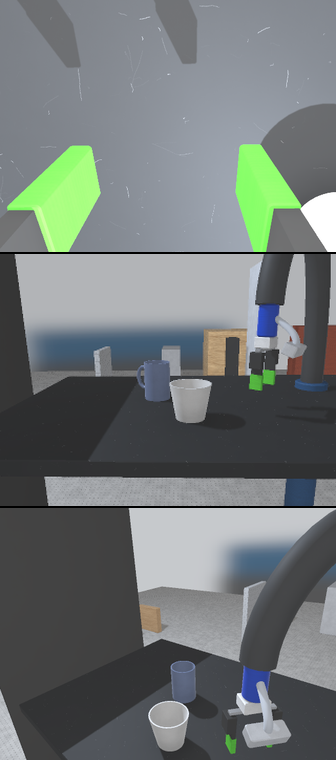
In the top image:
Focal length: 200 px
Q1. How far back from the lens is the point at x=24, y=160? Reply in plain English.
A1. The picture puts the point at x=24, y=160 at a depth of 17.2 cm.

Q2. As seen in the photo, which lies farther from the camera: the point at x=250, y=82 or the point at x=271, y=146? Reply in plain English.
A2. Looking at the point at x=250, y=82 and the point at x=271, y=146, the one further back is the point at x=271, y=146.

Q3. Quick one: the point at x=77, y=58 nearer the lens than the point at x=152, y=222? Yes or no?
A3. yes

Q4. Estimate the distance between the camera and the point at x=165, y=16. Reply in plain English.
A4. Looking through the camera, the point at x=165, y=16 is about 11.9 cm away.

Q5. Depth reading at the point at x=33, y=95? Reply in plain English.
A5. In camera coordinates, the point at x=33, y=95 has a depth of 14.8 cm.

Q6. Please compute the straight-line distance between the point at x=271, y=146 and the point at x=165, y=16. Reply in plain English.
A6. The straight-line distance between the point at x=271, y=146 and the point at x=165, y=16 is 12.1 cm.

